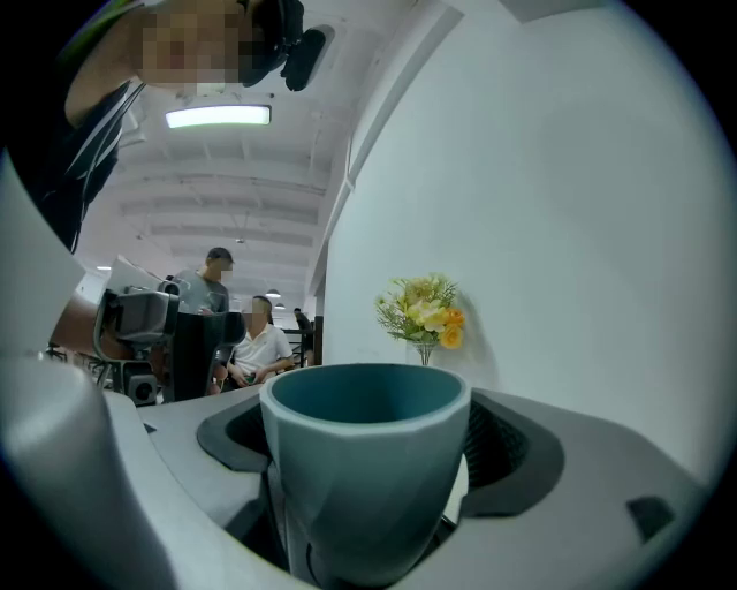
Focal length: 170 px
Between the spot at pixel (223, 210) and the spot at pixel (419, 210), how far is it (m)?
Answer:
approximately 4.470 meters
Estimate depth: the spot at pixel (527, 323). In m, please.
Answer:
approximately 0.202 meters
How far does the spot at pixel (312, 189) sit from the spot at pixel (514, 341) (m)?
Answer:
approximately 3.260 meters
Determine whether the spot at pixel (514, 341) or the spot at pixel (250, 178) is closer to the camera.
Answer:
the spot at pixel (514, 341)
